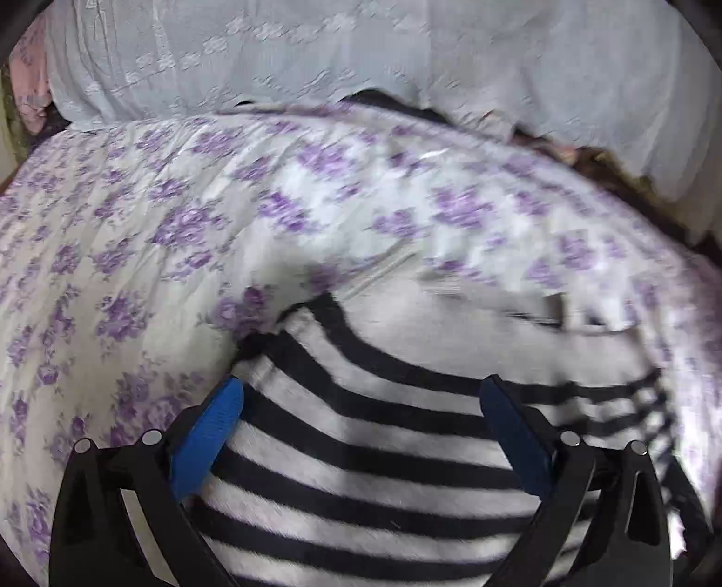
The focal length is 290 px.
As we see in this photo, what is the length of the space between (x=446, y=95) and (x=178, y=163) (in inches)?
16.42

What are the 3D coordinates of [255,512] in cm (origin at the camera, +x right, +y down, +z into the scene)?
(-4.7, 9.6, 9.3)

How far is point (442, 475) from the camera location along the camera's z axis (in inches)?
4.65

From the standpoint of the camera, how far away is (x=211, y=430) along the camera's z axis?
3.13 inches

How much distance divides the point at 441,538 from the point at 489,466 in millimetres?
45

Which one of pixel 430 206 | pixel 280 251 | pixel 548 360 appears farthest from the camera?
pixel 430 206

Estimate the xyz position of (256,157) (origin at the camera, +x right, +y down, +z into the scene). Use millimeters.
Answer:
(-111, -146, 268)

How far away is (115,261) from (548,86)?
61.8 cm

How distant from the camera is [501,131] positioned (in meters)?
0.40

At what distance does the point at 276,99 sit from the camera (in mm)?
392

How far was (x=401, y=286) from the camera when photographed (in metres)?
0.19

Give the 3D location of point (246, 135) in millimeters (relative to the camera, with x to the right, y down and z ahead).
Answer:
(-142, -197, 296)

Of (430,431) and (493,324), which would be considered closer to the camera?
(430,431)

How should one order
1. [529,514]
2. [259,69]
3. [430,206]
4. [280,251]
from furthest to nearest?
1. [259,69]
2. [430,206]
3. [280,251]
4. [529,514]

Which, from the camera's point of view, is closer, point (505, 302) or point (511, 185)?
point (505, 302)

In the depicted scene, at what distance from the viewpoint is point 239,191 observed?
236 mm

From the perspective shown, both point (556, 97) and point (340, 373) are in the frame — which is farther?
point (556, 97)

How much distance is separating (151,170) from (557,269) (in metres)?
0.50

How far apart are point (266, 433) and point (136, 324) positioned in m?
0.12

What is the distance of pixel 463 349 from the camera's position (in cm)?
16.9

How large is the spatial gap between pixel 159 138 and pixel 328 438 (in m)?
0.47

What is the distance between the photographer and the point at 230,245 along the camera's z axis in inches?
7.70

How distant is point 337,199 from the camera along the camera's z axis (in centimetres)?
26.6
